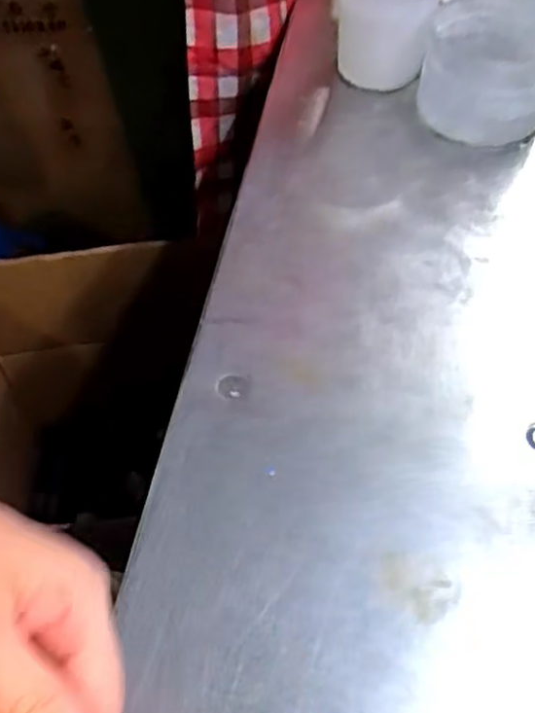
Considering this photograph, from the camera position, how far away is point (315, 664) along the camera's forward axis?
33.0 cm

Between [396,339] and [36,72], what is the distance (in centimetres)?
89.2

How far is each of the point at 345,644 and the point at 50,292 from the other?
1.973ft

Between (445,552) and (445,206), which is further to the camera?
(445,206)

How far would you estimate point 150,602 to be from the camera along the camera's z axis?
1.151 feet

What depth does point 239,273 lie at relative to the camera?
47.9 cm

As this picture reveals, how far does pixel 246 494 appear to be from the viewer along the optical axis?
14.99 inches

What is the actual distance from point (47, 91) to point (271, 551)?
985 millimetres

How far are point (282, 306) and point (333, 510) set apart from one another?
142mm

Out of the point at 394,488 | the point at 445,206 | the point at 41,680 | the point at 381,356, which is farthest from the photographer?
the point at 445,206

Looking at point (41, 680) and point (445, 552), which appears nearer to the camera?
point (41, 680)

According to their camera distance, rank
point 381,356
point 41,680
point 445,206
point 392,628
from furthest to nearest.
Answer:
1. point 445,206
2. point 381,356
3. point 392,628
4. point 41,680

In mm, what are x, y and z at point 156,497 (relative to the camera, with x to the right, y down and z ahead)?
(-60, 76, 380)

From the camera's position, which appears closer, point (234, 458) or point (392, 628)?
point (392, 628)

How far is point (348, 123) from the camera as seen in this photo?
1.863ft

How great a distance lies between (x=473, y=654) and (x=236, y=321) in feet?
0.760

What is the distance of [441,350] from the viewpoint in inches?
17.31

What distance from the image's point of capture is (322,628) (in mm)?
339

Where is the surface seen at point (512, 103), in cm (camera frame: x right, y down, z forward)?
(16.4, -16.8, 52.3)

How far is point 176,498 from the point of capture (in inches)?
14.93

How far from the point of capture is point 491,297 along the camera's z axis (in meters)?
0.472

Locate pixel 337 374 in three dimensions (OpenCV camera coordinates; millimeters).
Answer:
(41, 12, 430)

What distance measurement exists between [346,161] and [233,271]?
131mm
